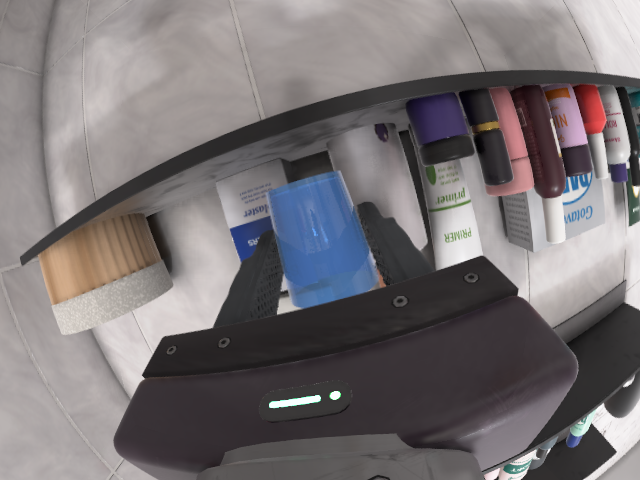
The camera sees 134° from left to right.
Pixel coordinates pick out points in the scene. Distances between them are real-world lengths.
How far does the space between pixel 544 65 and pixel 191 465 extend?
445mm

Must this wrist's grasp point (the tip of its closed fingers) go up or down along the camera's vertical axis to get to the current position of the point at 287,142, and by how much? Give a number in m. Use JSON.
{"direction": "up", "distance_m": 0.058}

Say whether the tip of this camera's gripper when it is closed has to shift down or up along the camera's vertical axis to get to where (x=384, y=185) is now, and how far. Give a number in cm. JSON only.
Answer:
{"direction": "up", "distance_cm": 3.4}

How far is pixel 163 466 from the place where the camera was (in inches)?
1.53

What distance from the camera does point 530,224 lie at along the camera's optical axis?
198 mm

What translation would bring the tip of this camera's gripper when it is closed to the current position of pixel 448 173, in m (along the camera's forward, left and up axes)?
(0.016, -0.105, 0.049)

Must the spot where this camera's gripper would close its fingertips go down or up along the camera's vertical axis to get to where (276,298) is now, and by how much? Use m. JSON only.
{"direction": "down", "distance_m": 0.036}

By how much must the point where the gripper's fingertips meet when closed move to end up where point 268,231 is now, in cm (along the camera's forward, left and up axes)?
(-0.6, 3.4, 0.0)

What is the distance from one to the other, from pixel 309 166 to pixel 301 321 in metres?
0.20

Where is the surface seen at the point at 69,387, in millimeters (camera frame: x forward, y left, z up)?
(225, 350, -206)

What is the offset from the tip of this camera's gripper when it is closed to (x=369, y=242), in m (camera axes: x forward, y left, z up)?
(-0.031, -0.028, -0.007)

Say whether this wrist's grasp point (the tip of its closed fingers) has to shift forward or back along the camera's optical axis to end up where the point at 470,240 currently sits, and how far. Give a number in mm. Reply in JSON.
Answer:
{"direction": "forward", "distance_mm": 30}

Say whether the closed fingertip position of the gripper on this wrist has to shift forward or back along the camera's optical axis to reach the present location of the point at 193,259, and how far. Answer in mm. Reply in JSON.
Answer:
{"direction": "forward", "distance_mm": 90}

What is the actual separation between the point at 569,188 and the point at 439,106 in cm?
19.0

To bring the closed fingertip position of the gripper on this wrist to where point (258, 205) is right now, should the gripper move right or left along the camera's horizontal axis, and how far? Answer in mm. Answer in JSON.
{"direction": "left", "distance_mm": 52}

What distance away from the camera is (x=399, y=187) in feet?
0.63

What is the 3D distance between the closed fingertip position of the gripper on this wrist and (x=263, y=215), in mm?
64

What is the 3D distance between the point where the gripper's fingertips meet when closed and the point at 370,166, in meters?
0.06

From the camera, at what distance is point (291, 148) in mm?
193

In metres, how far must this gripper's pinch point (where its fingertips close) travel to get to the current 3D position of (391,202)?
0.06
